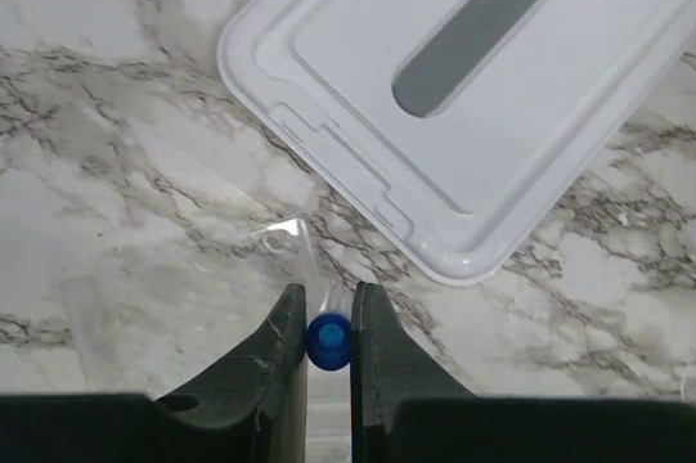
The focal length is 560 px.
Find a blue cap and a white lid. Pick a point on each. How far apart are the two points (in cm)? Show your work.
Blue cap: pixel (329, 340), depth ≈ 12.4 cm
White lid: pixel (471, 79), depth ≈ 33.8 cm
Gap across the image ≈ 13.5 cm
Depth gap = 33.8 - 12.4 = 21.4 cm
Straight-line distance = √(gap across the image² + depth gap²) = √(13.5² + 21.4²) = 25.3 cm
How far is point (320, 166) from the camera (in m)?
0.33
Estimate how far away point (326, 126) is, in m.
0.33
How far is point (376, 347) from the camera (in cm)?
9.8
